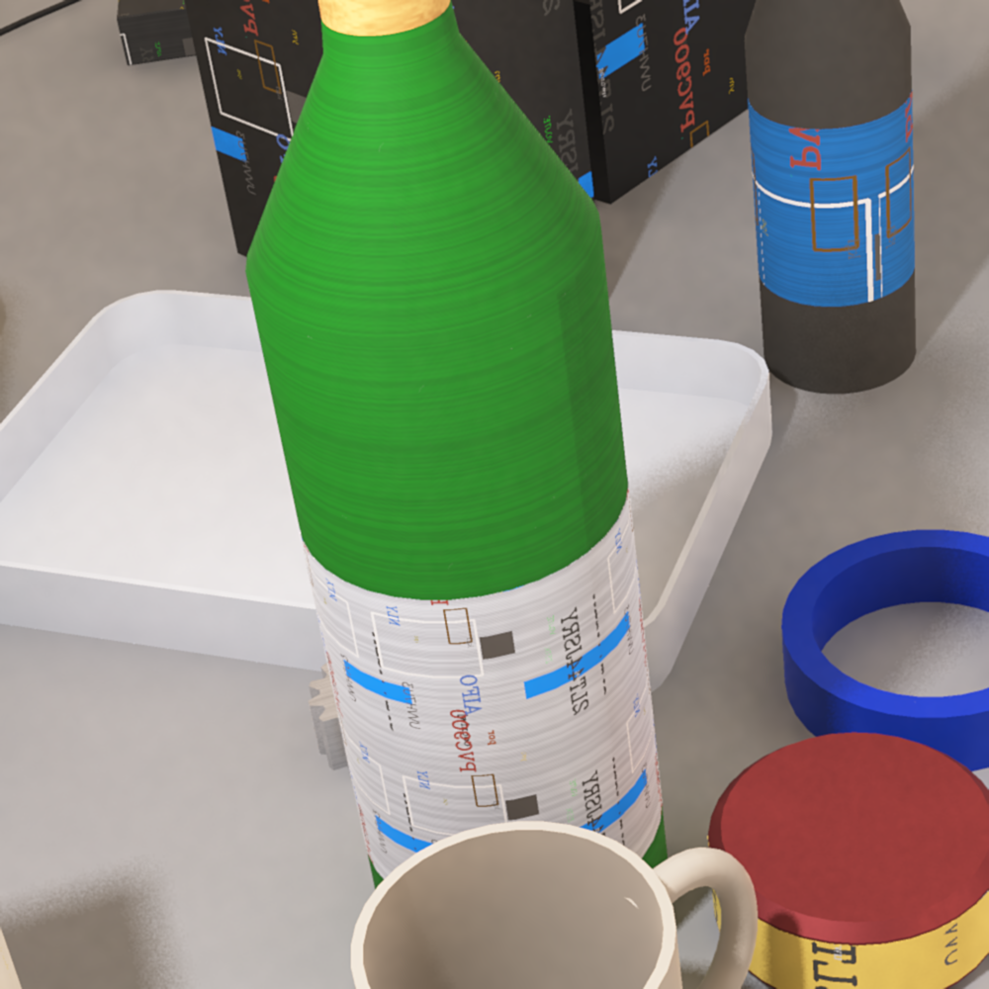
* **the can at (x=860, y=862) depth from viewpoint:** 26.2 inches
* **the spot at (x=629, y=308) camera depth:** 38.7 inches
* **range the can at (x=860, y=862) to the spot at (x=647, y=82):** 18.8 inches
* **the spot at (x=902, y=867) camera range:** 26.1 inches
